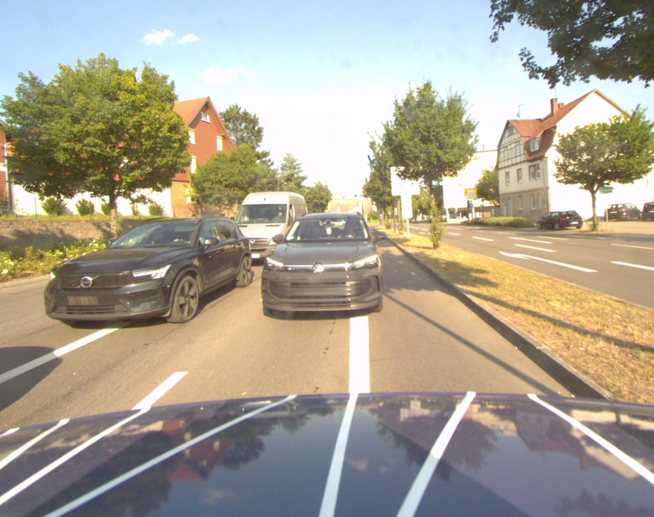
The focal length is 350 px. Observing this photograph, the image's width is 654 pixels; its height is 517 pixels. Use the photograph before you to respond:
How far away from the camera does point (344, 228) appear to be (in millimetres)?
6452

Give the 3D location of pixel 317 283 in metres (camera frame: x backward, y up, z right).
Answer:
(-4.79, -0.32, -0.10)

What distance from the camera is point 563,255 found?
39.2 ft

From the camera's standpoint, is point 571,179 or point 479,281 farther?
point 571,179

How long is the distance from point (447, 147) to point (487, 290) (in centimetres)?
626

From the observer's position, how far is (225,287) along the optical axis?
715cm

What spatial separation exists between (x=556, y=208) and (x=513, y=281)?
1159 inches

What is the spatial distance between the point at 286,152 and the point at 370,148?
31.7 metres

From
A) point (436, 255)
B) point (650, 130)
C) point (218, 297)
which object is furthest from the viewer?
point (650, 130)

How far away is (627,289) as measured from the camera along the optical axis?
6628mm

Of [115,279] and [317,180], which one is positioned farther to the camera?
[317,180]

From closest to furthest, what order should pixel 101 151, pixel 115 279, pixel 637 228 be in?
pixel 115 279 → pixel 101 151 → pixel 637 228

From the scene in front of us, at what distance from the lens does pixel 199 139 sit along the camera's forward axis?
3538 centimetres

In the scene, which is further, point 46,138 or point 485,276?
point 46,138

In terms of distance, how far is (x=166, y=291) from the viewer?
5119 millimetres

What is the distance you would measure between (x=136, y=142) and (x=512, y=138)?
36.7 meters

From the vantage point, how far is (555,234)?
21.9 meters

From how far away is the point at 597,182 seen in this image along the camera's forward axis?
20.1 m

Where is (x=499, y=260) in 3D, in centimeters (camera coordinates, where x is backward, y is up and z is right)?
(-1130, -5, 586)

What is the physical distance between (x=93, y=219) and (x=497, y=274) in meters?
24.8

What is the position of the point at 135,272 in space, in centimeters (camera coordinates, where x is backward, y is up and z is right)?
(-505, -16, -260)

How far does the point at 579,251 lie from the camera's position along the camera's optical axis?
12764mm

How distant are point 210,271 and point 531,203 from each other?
121ft
